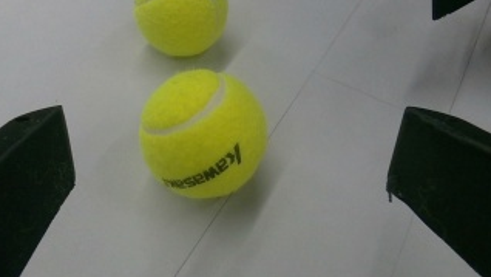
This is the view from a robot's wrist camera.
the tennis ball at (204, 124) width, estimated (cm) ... 6.2
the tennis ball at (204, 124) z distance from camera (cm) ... 14.7
